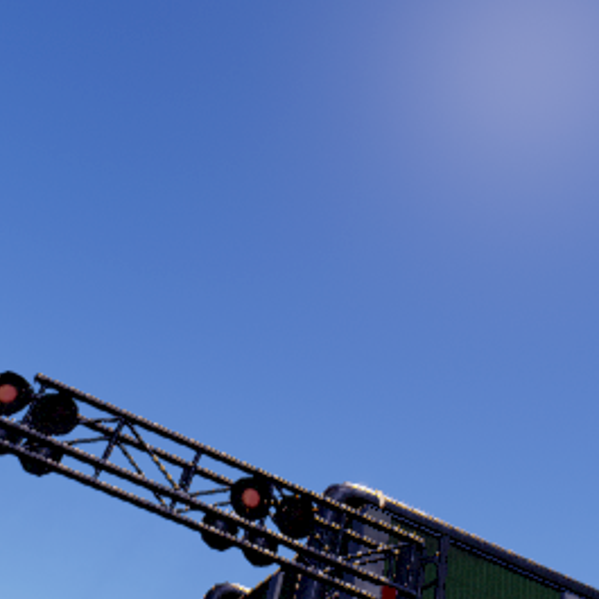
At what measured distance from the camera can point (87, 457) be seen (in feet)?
37.6

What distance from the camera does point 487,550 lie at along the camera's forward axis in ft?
89.7

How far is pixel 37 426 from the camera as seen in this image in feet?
36.4

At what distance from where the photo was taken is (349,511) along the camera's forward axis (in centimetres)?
1280

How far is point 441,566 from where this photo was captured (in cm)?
1300

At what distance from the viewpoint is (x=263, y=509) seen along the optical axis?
11.8 m

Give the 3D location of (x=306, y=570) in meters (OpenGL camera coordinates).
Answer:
(0.12, -4.70, -12.74)

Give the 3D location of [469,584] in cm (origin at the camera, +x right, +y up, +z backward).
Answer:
(580, -983, -2544)

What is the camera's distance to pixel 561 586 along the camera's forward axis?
2783 centimetres

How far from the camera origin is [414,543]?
1300 cm

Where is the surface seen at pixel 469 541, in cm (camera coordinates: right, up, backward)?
(623, -899, -2723)
